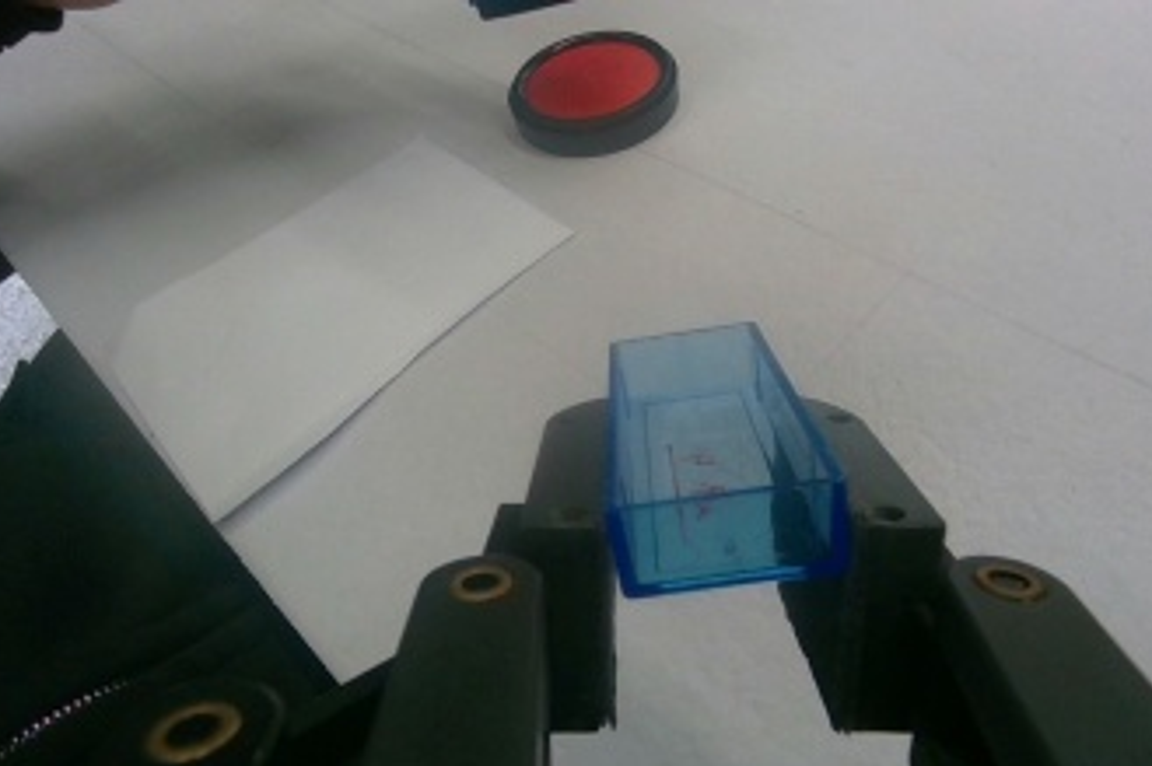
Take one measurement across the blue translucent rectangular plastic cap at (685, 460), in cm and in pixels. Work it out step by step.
Real size ≈ 2.5 cm
Edges: (608, 469), (828, 446)
Size in pixels = √((828 − 608)² + (469 − 446)²) = 221 px
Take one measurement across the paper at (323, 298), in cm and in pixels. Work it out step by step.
Real size ≈ 14.9 cm
Edges: (154, 434), (479, 174)
Size in pixels = √((479 − 154)² + (434 − 174)²) = 416 px
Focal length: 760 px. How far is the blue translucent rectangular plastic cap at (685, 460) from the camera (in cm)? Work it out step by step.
Depth = focal length × real size ÷ size in pixels = 760 × 2.5 ÷ 221 = 8.6 cm
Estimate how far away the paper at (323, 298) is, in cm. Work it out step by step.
Depth = focal length × real size ÷ size in pixels = 760 × 14.9 ÷ 416 = 27.2 cm
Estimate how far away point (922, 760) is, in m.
0.076
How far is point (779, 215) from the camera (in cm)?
26.2
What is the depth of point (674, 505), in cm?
8.0
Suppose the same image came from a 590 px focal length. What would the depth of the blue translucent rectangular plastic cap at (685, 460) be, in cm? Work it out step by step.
Depth = focal length × real size ÷ size in pixels = 590 × 2.5 ÷ 221 = 6.7 cm
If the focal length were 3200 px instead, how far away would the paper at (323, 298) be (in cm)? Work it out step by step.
Depth = focal length × real size ÷ size in pixels = 3200 × 14.9 ÷ 416 = 114.6 cm
